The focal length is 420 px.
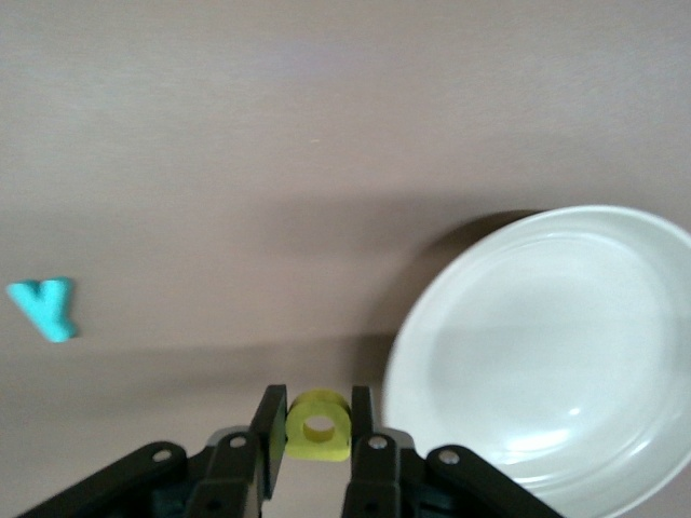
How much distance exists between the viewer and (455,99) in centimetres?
20.7

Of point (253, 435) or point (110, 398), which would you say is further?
point (110, 398)

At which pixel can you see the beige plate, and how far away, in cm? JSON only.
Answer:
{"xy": [561, 344], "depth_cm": 24.1}

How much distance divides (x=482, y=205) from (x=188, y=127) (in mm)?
152

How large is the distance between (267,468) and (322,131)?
0.149 m

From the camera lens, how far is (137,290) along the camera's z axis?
0.699 ft

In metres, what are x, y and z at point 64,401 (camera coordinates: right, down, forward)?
(-0.153, 0.076, 0.223)

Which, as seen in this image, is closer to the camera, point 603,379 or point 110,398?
point 110,398

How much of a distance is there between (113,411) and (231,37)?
20.3 cm

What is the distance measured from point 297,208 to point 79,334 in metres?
0.131

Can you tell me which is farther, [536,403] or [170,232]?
[536,403]

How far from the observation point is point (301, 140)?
0.204m

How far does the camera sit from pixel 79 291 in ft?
0.689

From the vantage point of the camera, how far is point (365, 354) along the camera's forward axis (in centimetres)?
23.3

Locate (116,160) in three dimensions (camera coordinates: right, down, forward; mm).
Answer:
(-110, -48, 197)

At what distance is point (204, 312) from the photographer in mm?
219

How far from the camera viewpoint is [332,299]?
224 mm

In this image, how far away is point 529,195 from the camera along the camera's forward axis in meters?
0.222
